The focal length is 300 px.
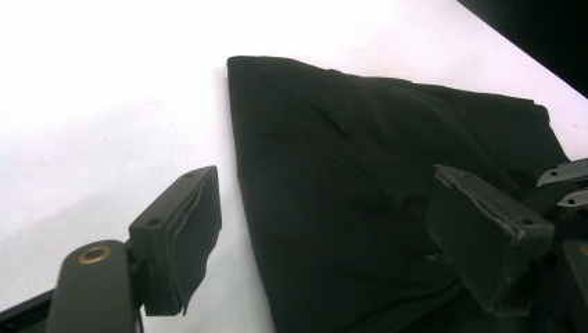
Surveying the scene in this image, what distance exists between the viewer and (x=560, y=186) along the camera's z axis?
166mm

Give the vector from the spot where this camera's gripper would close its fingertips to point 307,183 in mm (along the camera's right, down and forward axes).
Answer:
(-2, 3, 68)

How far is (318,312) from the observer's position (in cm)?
14.1

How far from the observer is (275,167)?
180mm

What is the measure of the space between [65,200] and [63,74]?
8.1 centimetres

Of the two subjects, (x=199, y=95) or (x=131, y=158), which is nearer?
(x=131, y=158)

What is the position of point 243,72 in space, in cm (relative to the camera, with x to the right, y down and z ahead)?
(-3.5, -6.5, 20.9)

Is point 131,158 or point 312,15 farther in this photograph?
point 312,15

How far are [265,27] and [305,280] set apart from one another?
20.7cm

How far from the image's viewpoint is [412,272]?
0.17 meters

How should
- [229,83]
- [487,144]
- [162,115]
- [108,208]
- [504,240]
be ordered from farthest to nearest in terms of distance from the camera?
[487,144], [229,83], [162,115], [108,208], [504,240]

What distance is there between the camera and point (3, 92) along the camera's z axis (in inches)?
6.10

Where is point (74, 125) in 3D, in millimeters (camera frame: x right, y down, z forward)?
(-116, -22, 157)

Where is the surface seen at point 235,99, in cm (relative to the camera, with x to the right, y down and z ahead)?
(-3.9, -4.5, 19.9)

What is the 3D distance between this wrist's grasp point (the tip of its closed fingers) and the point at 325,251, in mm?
64

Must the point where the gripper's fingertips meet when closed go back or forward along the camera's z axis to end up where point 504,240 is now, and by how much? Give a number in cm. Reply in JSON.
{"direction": "back", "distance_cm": 4.7}

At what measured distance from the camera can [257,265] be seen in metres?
0.15

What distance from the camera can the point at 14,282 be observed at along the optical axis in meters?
0.12

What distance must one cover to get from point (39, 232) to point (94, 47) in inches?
4.72

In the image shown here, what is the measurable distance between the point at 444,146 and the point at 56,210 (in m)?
0.26

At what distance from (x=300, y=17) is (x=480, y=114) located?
7.69 inches

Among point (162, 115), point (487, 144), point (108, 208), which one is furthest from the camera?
point (487, 144)

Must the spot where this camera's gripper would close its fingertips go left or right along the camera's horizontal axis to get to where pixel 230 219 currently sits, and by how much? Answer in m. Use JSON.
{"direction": "left", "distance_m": 0.043}

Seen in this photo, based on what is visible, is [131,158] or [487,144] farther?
[487,144]

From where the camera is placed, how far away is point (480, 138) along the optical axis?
27.1 cm

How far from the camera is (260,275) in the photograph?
14.8cm

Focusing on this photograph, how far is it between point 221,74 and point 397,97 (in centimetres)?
14.0
